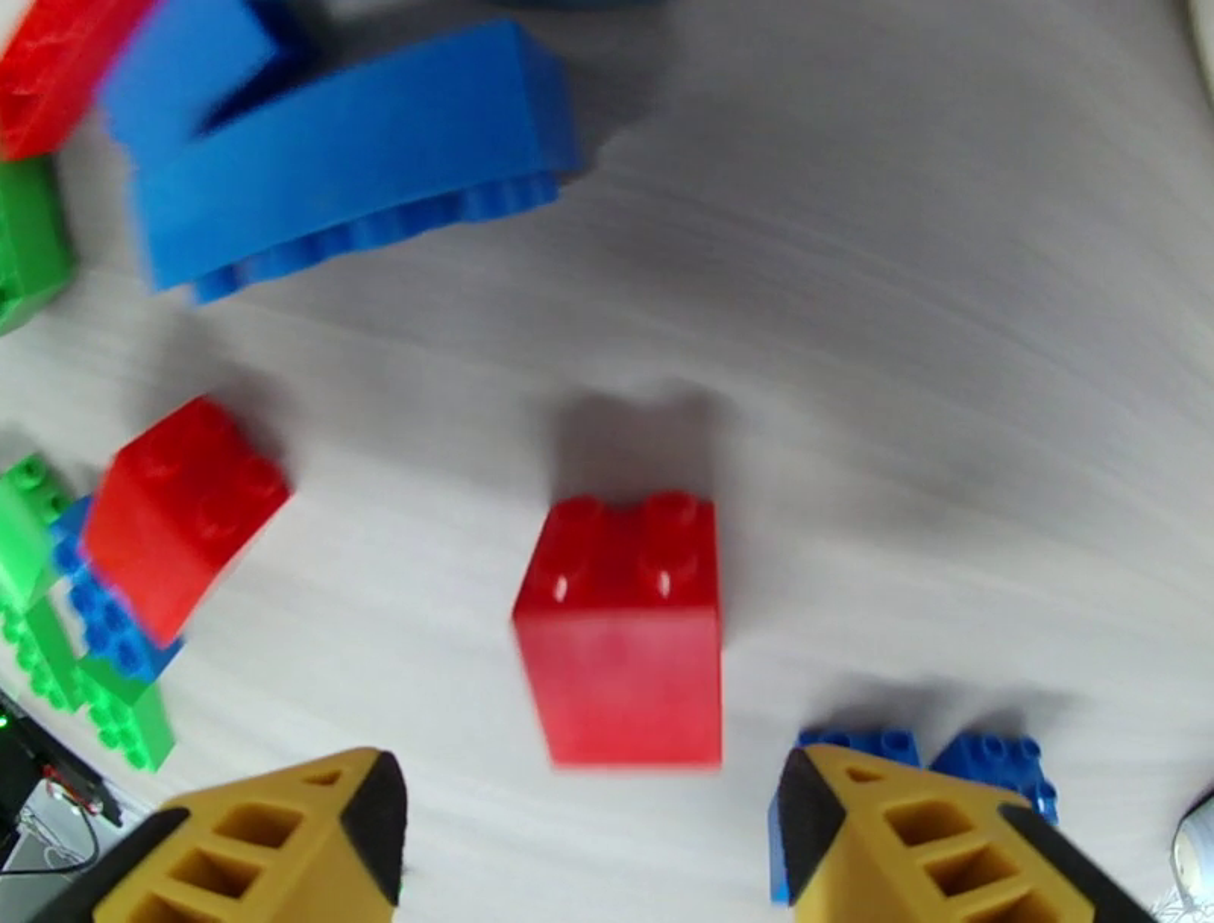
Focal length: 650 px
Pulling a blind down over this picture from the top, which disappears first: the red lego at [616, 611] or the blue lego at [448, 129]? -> The blue lego.
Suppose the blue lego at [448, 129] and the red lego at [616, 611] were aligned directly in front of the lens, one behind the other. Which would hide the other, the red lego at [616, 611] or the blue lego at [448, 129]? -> The blue lego.
